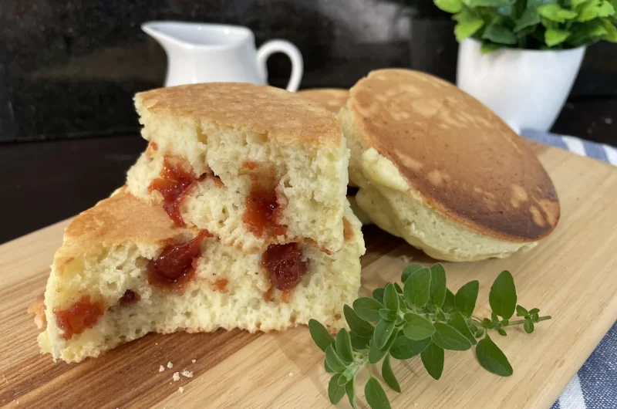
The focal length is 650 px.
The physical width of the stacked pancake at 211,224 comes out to 88 mm.
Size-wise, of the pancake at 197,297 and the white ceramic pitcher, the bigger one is the pancake.
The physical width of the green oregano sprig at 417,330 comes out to 32 mm.
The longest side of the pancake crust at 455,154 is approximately 90 mm.
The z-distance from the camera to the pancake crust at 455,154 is 237 mm.
